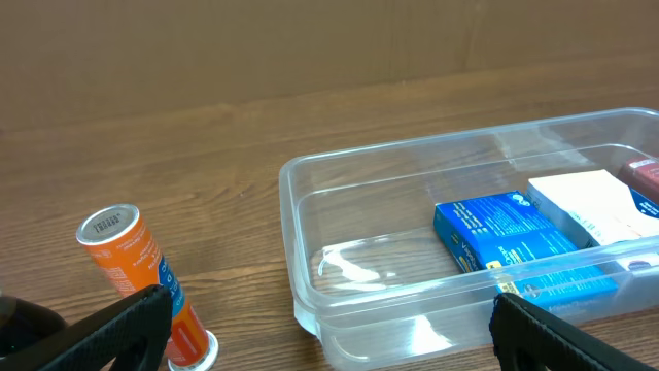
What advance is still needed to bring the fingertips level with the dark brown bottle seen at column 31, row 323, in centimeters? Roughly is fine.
7

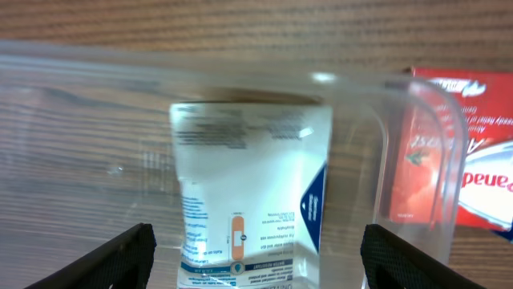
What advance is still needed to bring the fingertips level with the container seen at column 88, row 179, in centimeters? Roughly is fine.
9

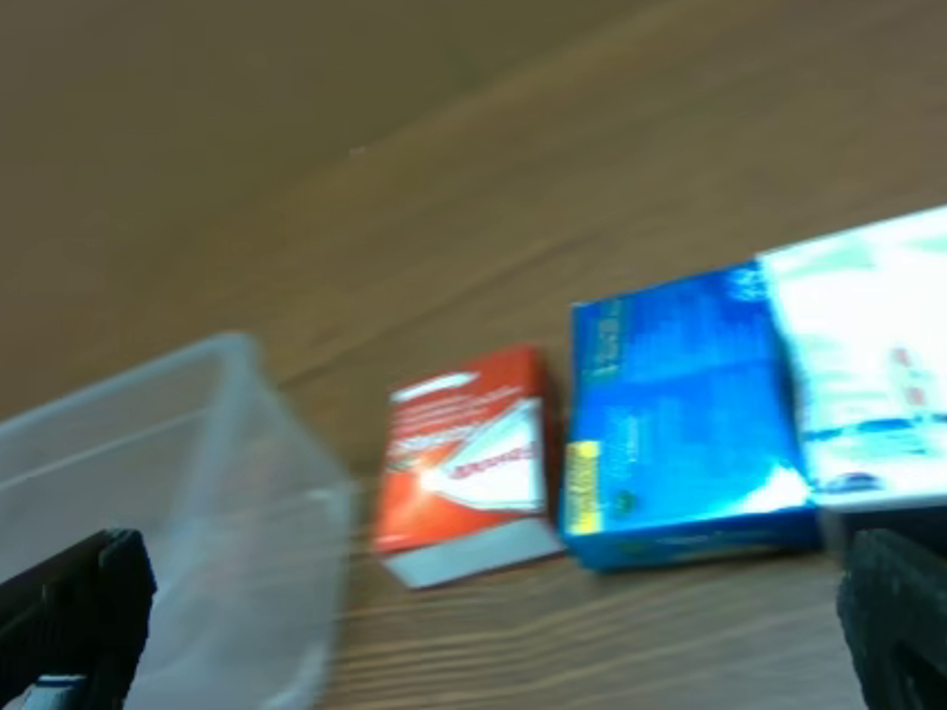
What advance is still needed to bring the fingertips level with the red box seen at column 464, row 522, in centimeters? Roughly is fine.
13

